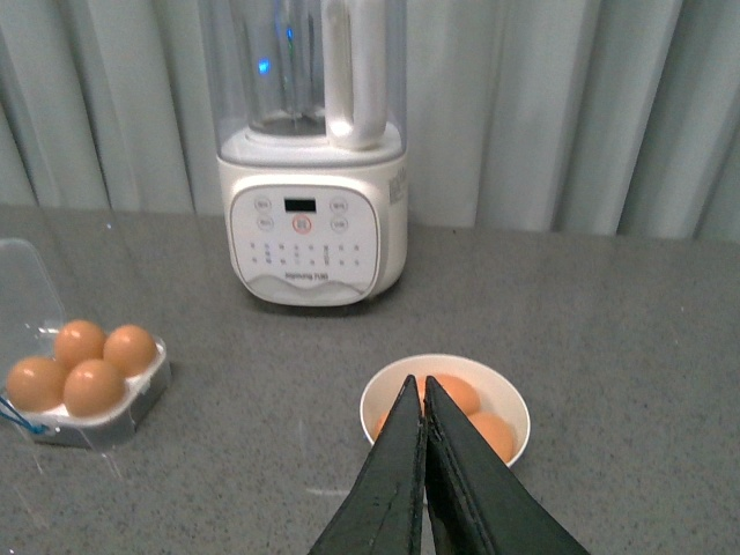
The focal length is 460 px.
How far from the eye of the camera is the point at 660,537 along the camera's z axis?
0.962 feet

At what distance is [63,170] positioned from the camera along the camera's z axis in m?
0.734

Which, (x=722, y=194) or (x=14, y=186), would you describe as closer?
(x=722, y=194)

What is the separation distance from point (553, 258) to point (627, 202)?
20.5 cm

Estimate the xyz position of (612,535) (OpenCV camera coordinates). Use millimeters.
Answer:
(155, 163, 294)

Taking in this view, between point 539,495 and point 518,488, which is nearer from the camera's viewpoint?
point 518,488

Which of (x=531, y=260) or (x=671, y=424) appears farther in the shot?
(x=531, y=260)

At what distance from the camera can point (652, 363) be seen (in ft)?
1.448

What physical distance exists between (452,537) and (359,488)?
1.9 cm

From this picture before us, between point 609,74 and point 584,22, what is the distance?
8.6cm

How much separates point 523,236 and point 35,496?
0.640m

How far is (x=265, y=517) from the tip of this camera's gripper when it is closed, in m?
0.260

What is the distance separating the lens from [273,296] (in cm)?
49.1

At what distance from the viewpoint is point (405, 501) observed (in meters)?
0.066

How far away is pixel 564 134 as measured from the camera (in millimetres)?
659

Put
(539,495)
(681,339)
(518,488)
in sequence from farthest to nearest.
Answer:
1. (681,339)
2. (539,495)
3. (518,488)

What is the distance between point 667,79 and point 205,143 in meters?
0.674

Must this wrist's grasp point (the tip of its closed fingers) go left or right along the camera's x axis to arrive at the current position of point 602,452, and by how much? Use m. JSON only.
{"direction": "right", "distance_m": 0.171}

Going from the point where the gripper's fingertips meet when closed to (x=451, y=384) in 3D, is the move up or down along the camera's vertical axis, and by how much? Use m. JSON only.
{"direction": "down", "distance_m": 0.056}

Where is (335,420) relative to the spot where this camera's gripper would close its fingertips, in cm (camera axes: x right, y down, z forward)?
(-3.7, 9.1, 28.1)

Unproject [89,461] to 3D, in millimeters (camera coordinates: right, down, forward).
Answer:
(-215, 137, 349)

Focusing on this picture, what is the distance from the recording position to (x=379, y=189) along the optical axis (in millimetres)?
447

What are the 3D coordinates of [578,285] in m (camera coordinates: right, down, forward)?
(0.258, 0.002, 0.570)

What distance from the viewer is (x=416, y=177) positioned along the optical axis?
2.325 ft

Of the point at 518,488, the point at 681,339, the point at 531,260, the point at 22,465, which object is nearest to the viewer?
the point at 518,488

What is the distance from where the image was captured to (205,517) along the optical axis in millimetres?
309
